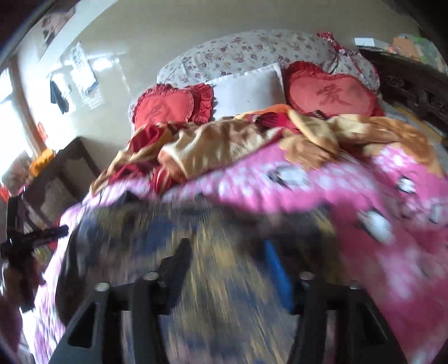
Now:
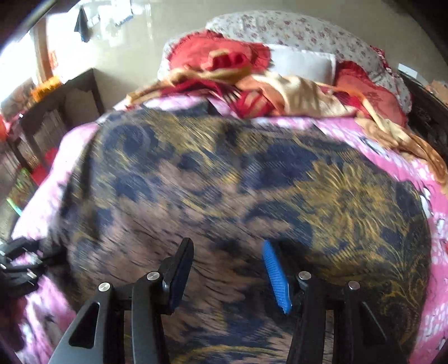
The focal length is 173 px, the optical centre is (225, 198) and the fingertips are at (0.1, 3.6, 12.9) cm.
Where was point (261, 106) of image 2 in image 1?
[166, 180]
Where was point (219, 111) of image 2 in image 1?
[139, 194]
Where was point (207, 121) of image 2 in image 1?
[122, 214]
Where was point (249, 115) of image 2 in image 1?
[160, 191]
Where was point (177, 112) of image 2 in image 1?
[110, 207]
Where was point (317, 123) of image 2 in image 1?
[222, 175]
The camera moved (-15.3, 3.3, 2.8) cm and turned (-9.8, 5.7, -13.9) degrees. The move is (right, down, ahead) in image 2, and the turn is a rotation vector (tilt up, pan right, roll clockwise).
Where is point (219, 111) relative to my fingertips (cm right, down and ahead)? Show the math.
Match in image 1: (139, 194)
Lens distortion: too large to triangulate
Depth by eye ≈ 23.0 cm
Right of the camera ≈ -0.8 cm
Down from the camera ≈ -12.6 cm
From the fingertips = (right, down, depth) − fingertips = (-0.8, -12.6, 23.0) − (0.1, 3.6, 12.9) = (-0.9, -16.2, 10.1) cm
Between the fingers? no
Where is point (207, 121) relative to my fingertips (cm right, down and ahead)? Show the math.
Match in image 1: (122, 214)
Lens distortion: too large to triangulate
Depth by eye ≈ 17.8 cm
Right of the camera ≈ -1.9 cm
Down from the camera ≈ -8.6 cm
From the fingertips = (right, down, depth) − fingertips = (-1.9, -8.6, 17.8) − (0.1, 3.6, 12.9) = (-2.0, -12.2, 4.9) cm
Between the fingers? no
